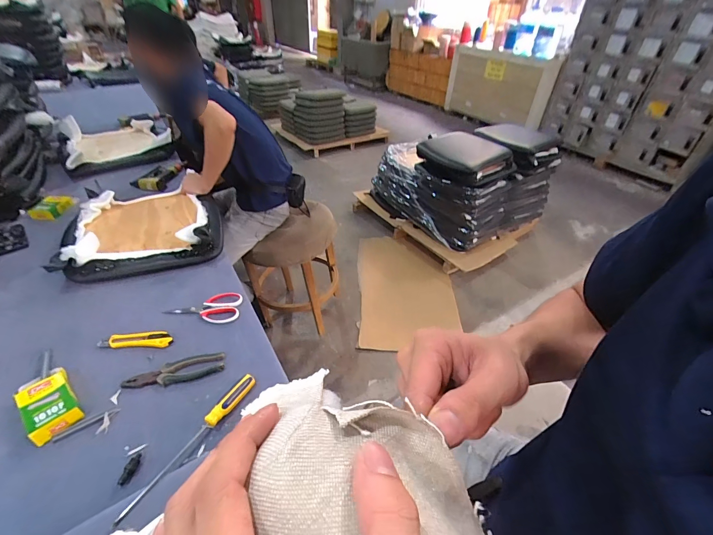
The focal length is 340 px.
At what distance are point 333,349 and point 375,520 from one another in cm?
154.0

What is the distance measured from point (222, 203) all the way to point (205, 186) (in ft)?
1.140

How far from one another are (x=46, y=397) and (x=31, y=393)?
38mm

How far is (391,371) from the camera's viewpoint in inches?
62.40

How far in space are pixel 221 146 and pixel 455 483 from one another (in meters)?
1.273

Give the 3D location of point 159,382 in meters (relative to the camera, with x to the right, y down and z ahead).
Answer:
(-0.409, 0.237, 0.699)

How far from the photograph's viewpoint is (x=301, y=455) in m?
0.141

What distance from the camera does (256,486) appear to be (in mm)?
136

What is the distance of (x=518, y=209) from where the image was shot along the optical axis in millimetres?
2509

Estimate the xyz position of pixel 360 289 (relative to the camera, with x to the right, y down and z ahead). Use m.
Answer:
(0.026, 0.131, 2.011)

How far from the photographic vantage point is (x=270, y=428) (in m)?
0.160

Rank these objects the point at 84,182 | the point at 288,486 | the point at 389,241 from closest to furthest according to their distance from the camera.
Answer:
the point at 288,486
the point at 84,182
the point at 389,241

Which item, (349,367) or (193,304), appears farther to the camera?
(349,367)

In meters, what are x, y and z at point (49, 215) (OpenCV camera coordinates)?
(-1.140, -0.194, 1.253)

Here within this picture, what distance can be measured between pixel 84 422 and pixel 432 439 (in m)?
0.753

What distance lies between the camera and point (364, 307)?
1938 millimetres

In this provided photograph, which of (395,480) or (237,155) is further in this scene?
(237,155)

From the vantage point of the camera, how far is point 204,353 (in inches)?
29.61

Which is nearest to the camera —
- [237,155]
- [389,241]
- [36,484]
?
[36,484]

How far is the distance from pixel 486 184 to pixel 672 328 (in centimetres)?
207.1

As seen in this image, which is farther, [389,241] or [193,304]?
[389,241]

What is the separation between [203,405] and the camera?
66.5 cm

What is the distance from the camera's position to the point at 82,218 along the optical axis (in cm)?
115.3
